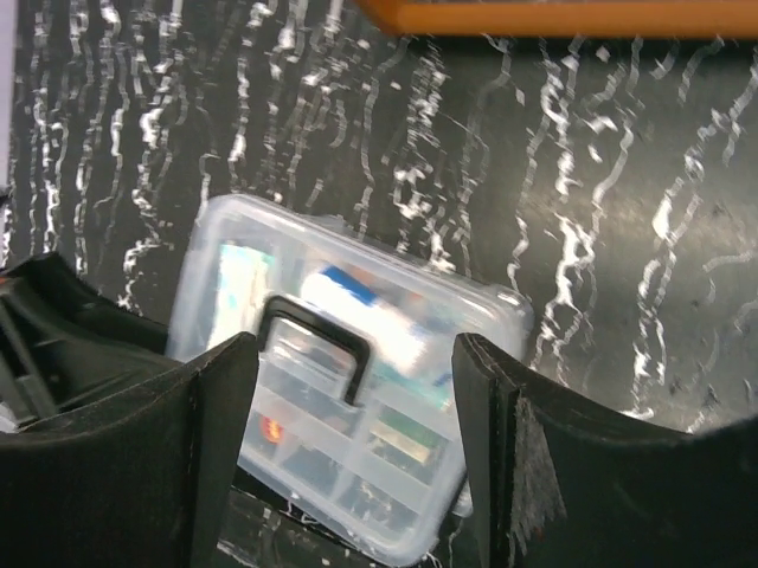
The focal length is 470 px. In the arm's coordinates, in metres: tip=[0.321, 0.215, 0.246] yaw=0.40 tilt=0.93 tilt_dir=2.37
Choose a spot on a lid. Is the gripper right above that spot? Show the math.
Lid: pixel (353, 434)
Where the gripper would land: (450, 311)
Gap right in the picture ≈ -0.058 m
Gap up in the picture ≈ -0.075 m
Picture right, in the arm's axes = (cos(yaw), sin(yaw)) = (cos(0.40), sin(0.40)) = (0.921, 0.389)
Picture up, in the arm's axes = (-sin(yaw), cos(yaw)) = (-0.389, 0.921)
Move = gap right * picture right + gap up * picture up = -0.058 * (0.921, 0.389) + (-0.075) * (-0.389, 0.921) = (-0.024, -0.092) m
Target = tip + move = (0.321, 0.215) + (-0.024, -0.092) = (0.297, 0.123) m
Distance to move = sqrt((-0.024)^2 + (-0.092)^2) = 0.095 m
Lined up (within 0.02 m)? 0.095 >= 0.02, so no
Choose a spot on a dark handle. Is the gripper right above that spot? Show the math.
Dark handle: pixel (280, 308)
Where the gripper would land: (450, 311)
Gap right in the picture ≈ -0.105 m
Gap up in the picture ≈ -0.002 m
Picture right, in the arm's axes = (cos(yaw), sin(yaw)) = (cos(0.40), sin(0.40)) = (0.921, 0.389)
Picture up, in the arm's axes = (-sin(yaw), cos(yaw)) = (-0.389, 0.921)
Move = gap right * picture right + gap up * picture up = -0.105 * (0.921, 0.389) + (-0.002) * (-0.389, 0.921) = (-0.096, -0.043) m
Target = tip + move = (0.321, 0.215) + (-0.096, -0.043) = (0.225, 0.172) m
Distance to move = sqrt((-0.096)^2 + (-0.043)^2) = 0.105 m
Lined up (within 0.02 m)? 0.105 >= 0.02, so no
